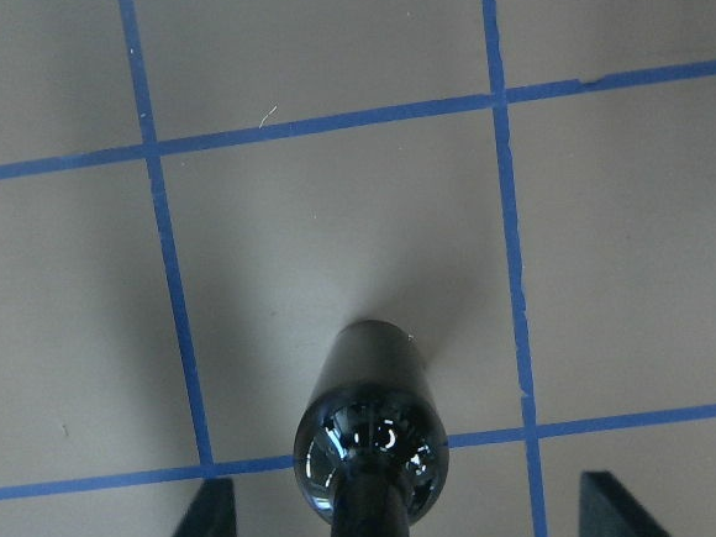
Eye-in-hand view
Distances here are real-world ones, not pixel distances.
From the point at <707, 140> to the point at <285, 27> it is 29.4 cm.
The distance separating the point at <657, 259> and the point at <228, 201> is roughly 30.1 cm.
The camera is separated from the point at <707, 140> by 38.1 cm.
From the point at <461, 519> to the point at <145, 78> it is 38.9 cm.
